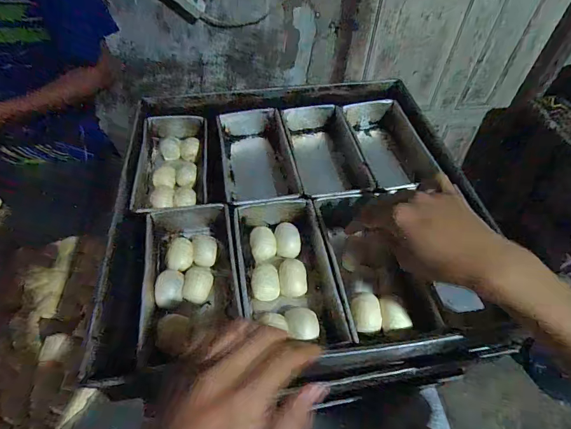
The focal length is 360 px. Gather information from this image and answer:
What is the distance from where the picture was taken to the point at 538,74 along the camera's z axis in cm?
146.4

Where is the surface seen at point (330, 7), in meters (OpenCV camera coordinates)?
(0.137, -0.631, 1.105)

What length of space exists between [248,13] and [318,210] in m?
0.858

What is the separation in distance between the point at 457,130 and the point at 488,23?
476 mm

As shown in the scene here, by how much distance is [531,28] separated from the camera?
134.0 cm

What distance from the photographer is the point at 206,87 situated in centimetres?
121.9

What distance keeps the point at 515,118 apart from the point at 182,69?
4.392 ft

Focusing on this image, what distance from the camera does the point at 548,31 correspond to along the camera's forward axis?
4.459ft

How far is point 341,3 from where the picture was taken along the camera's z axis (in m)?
1.114

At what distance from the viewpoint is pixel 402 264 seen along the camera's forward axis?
42.7cm

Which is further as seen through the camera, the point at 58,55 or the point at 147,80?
the point at 147,80

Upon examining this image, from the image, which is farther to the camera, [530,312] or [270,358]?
[530,312]

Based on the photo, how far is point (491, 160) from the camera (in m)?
1.655

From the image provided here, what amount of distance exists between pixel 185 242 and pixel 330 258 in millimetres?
185

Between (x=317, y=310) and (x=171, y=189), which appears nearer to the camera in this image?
(x=317, y=310)

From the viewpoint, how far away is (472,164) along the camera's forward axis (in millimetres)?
1734

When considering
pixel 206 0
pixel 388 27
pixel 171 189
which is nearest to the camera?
pixel 171 189

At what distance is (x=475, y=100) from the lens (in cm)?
156.6

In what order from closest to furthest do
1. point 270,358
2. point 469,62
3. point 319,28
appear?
point 270,358 < point 319,28 < point 469,62

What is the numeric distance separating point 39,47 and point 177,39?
420 millimetres

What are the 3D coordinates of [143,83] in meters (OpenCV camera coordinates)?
(-0.456, -0.419, 1.162)

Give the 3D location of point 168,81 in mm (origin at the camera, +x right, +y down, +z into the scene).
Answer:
(-381, -431, 1177)

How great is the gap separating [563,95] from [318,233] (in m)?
1.520
